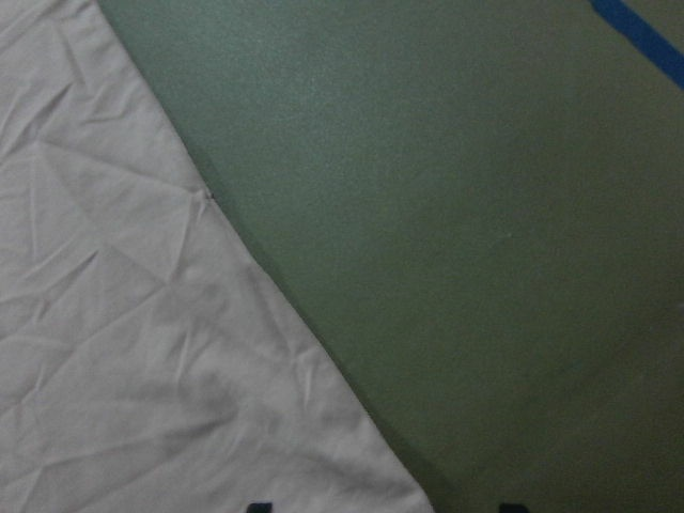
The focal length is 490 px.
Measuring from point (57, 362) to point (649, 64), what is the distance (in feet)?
0.80

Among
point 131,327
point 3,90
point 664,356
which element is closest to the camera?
point 664,356

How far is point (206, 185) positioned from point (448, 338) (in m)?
0.11

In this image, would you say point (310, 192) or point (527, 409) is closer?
point (527, 409)

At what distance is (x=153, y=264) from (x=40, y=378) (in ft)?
0.19

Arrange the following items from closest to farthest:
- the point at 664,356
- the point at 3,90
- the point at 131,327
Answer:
1. the point at 664,356
2. the point at 131,327
3. the point at 3,90

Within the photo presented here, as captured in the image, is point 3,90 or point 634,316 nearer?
point 634,316

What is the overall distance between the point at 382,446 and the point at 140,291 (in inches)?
4.07

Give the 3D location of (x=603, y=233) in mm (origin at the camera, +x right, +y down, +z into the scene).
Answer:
(89, -7, 170)

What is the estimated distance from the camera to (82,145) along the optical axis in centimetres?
20.0

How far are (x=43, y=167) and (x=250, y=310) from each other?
0.11 metres

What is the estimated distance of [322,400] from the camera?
0.552 ft

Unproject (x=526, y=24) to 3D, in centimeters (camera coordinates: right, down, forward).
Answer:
(7.1, -8.9, 19.1)

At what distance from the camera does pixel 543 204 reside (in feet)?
0.57

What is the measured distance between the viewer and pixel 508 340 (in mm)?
166

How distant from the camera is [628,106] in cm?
17.9

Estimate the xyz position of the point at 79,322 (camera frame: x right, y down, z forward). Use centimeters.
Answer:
(-9.8, 2.5, 18.4)

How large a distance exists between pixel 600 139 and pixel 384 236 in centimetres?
8.5

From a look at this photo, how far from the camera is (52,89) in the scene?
0.21 meters

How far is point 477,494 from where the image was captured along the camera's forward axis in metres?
0.16

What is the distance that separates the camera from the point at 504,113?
0.602ft

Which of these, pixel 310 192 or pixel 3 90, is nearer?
pixel 310 192

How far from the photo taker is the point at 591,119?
0.18 metres
